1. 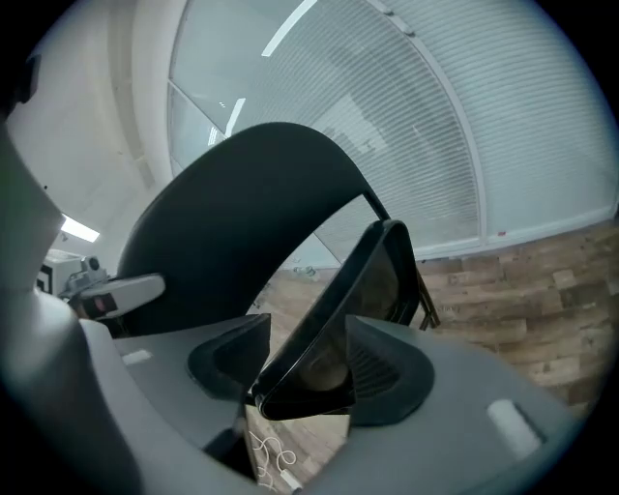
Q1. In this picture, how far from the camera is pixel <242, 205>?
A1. 18.1 centimetres, roughly.

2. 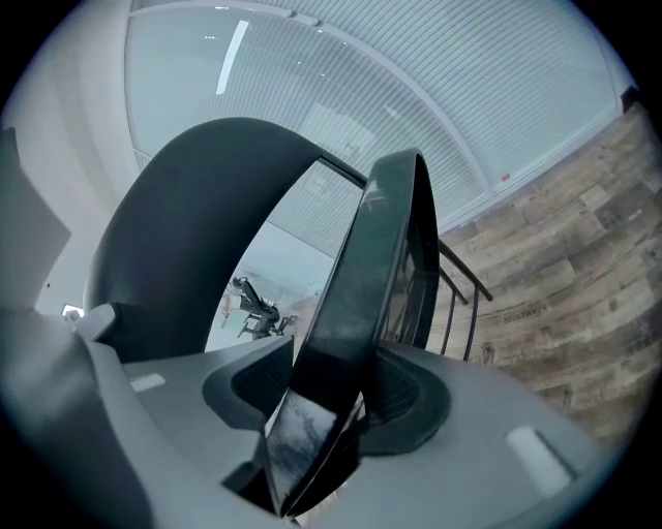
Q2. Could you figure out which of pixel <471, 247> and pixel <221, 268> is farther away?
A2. Pixel <471, 247> is more distant.

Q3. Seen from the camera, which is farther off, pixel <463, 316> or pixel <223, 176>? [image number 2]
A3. Pixel <463, 316> is further.

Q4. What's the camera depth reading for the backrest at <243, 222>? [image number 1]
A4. The backrest at <243, 222> sits about 18.3 centimetres away.

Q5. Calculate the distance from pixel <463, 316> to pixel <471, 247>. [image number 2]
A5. Approximately 35.8 centimetres.

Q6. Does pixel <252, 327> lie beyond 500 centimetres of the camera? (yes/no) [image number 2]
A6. No

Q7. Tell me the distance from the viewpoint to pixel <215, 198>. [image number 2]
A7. Roughly 15.0 centimetres from the viewpoint.

